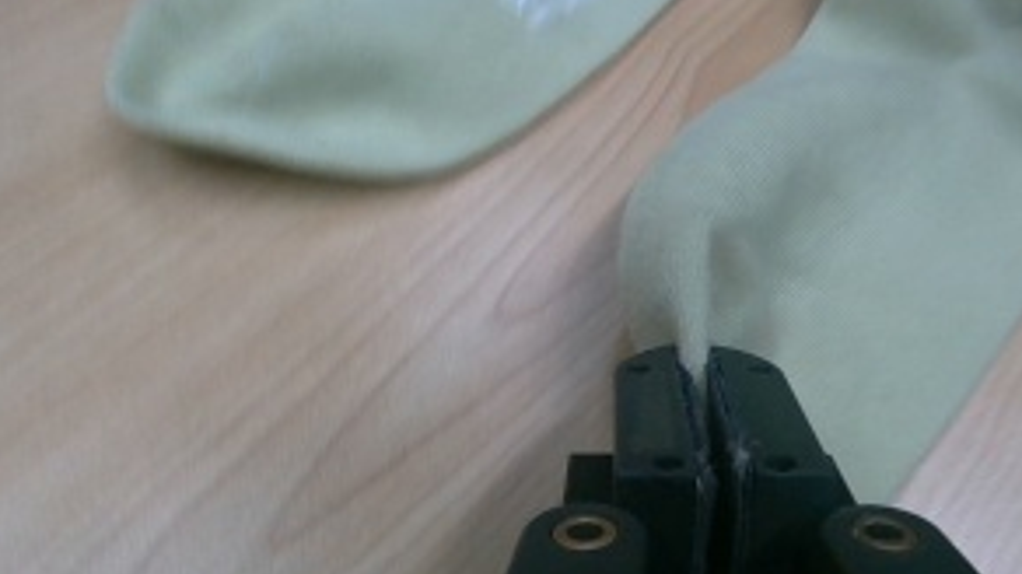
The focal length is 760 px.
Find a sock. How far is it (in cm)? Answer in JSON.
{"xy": [337, 71], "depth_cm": 15.2}
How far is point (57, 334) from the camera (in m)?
0.12
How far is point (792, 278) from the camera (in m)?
0.13
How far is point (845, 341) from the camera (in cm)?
13.1
